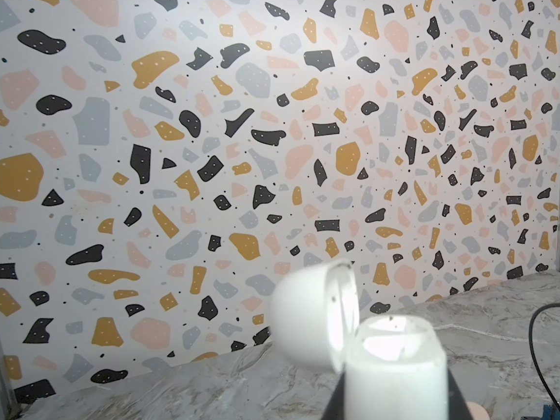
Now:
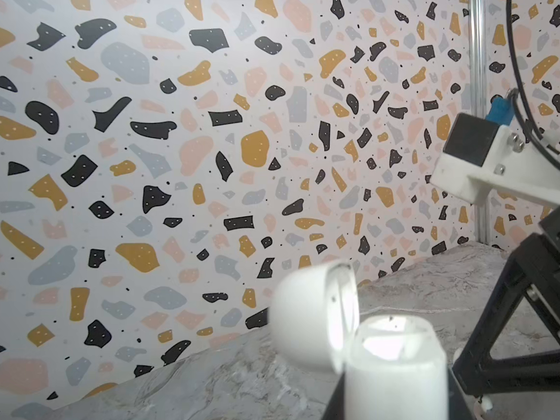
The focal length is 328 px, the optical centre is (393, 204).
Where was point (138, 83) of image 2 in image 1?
[260, 97]
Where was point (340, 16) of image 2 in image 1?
[436, 36]
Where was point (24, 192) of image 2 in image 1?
[171, 183]
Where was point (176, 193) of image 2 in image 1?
[279, 193]
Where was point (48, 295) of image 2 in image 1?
[178, 269]
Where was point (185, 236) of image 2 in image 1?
[283, 232]
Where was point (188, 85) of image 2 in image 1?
[299, 100]
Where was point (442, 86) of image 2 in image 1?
[532, 105]
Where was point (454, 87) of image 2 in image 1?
[546, 107]
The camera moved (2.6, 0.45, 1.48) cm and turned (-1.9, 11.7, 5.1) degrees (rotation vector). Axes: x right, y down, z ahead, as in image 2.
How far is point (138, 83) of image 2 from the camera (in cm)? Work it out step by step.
In image 1: (260, 97)
Lens distortion: small, but non-square pixels can throw off triangulation
Depth ≈ 51.6 cm
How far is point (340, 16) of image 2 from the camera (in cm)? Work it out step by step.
In image 1: (436, 36)
Lens distortion: small, but non-square pixels can throw off triangulation
Depth ≈ 69.5 cm
